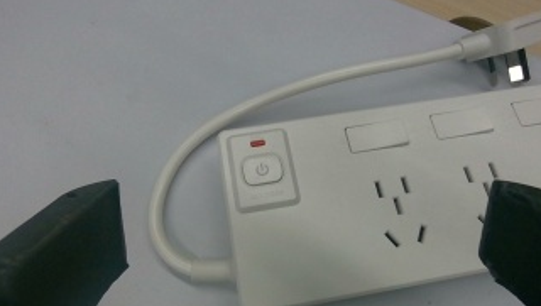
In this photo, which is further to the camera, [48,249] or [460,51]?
[460,51]

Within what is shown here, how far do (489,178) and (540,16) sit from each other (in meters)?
0.093

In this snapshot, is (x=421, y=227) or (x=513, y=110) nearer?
(x=421, y=227)

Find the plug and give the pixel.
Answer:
[511, 46]

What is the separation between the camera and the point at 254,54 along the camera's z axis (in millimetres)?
228

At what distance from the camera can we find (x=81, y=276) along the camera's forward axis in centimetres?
7.3

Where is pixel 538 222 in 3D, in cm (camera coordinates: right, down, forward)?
(5.4, 1.4, 7.4)

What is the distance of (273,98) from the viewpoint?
0.642 ft

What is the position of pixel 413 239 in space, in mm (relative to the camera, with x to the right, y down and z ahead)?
(63, 38, 160)

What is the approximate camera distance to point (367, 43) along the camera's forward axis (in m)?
0.233

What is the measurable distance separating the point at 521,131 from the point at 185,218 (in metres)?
0.172

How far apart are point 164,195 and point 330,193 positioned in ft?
0.273

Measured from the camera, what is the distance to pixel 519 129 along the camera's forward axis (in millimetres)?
181

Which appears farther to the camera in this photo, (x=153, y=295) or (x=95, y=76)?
(x=95, y=76)

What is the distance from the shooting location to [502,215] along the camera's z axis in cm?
8.3

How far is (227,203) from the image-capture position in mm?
166

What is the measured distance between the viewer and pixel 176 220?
0.184 metres
